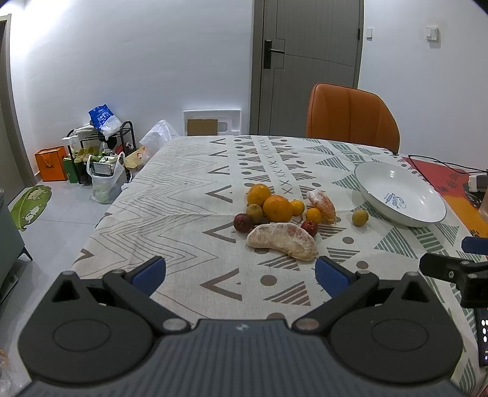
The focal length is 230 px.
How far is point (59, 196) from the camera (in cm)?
161.2
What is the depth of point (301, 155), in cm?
50.4
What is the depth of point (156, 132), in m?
1.545
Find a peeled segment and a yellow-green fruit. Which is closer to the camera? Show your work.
Peeled segment: at (288, 239), depth ≈ 27.5 cm
Yellow-green fruit: at (360, 216), depth ≈ 30.9 cm
Compare the depths: 27.5 < 30.9
Answer: peeled segment
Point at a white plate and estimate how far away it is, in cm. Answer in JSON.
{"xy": [407, 200], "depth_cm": 37.0}
